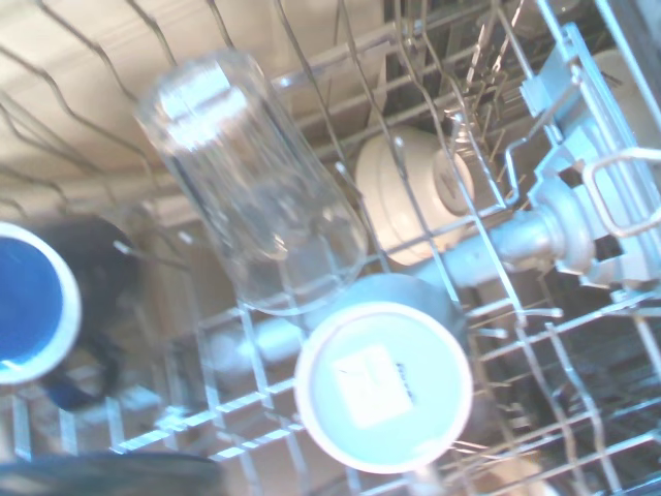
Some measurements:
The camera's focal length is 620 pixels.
Input: Is the gray mug at (383, 383) less than 20 inches out from the lens? Return a boolean.
Output: true
